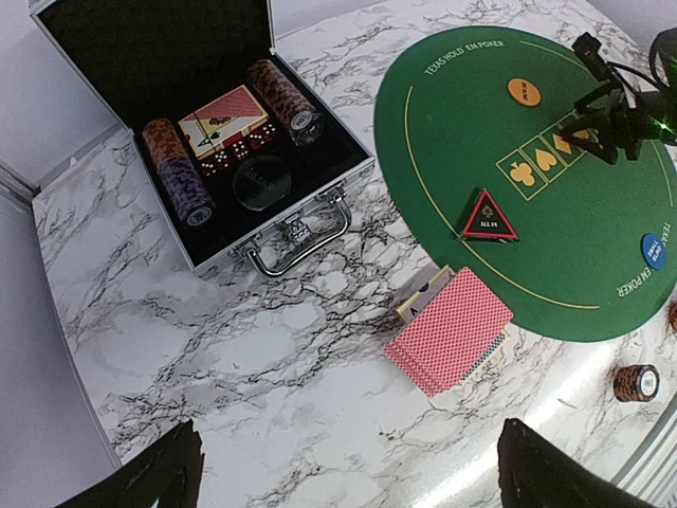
[request] Lateral offset direction of the case relative to the TCP: left or right?
[reply] left
[request] Measure how far the case sits above or below the gripper's centerline in the wrist view. Report lengths in inches. Digits only. Count up as positive.
[reply] 6.1
[request] Quick one: fingertip distance to the triangular marker at pixel x=488, y=224 in inches? Digits only.
[reply] 11.8
[request] remaining end effector advance to the case in inches? Digits only.
[reply] 11.1
